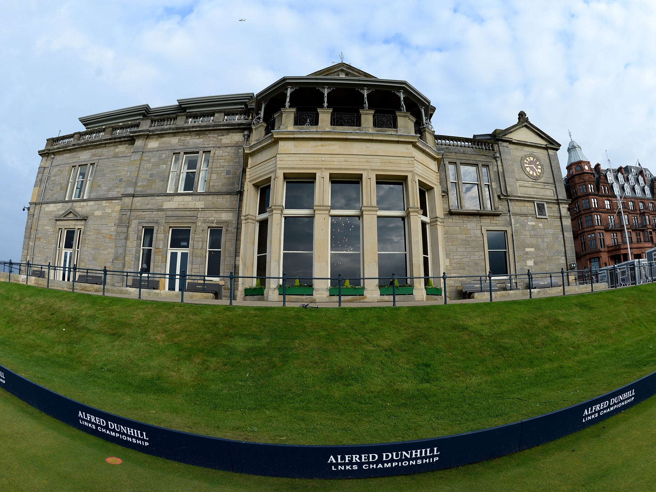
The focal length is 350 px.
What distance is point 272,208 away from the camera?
15664 millimetres

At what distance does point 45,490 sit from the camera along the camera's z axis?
433 centimetres

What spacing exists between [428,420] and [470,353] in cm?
322

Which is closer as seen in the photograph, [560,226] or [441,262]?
[441,262]

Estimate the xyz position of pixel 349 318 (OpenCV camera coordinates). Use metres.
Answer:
(0.64, 2.19, 10.67)

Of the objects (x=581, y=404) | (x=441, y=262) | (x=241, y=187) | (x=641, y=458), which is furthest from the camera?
(x=241, y=187)

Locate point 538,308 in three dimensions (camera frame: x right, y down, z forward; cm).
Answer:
(703, 210, 1184)

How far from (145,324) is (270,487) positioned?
7.17 meters

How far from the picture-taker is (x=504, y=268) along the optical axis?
20.9 m

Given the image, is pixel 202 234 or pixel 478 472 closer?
pixel 478 472

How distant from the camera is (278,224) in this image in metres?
15.6

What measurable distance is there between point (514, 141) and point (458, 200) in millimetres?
5729

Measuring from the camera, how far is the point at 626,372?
8.07 meters

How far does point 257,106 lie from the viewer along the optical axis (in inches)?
759

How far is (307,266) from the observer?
52.6 feet

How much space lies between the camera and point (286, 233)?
1630 cm

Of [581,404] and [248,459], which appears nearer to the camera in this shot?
[248,459]

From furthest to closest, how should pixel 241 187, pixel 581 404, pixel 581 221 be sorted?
pixel 581 221
pixel 241 187
pixel 581 404

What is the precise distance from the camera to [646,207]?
198 ft

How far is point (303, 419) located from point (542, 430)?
3.99 m

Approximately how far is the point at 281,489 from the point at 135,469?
2.14 m

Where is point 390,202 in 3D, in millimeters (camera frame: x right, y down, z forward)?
(2961, -2063, 16844)

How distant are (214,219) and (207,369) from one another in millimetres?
13086
